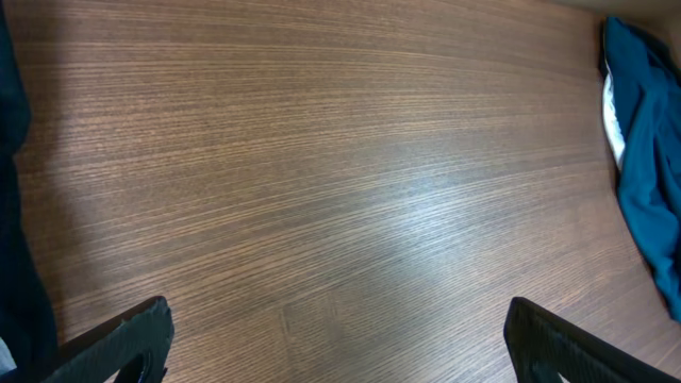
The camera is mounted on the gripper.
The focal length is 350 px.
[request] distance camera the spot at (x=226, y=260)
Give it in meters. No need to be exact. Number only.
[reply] 0.21
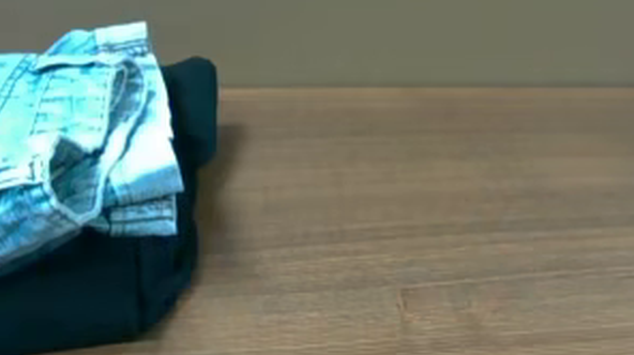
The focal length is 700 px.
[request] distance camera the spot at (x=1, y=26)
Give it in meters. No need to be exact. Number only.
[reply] 0.59
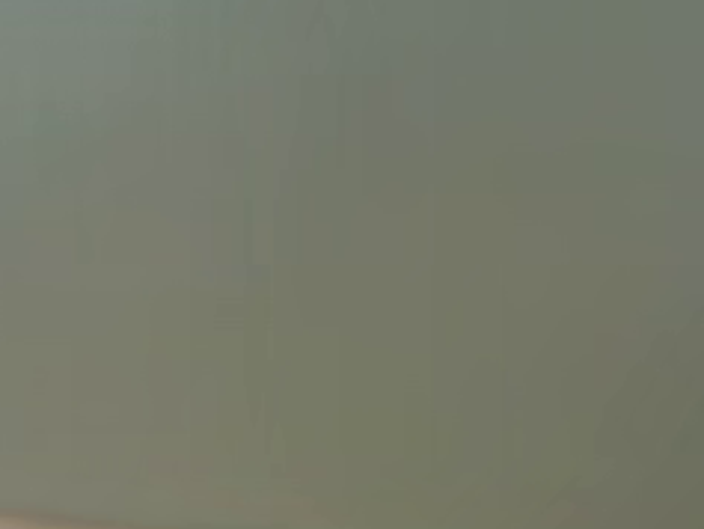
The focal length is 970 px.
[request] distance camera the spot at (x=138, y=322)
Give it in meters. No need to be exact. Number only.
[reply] 0.67
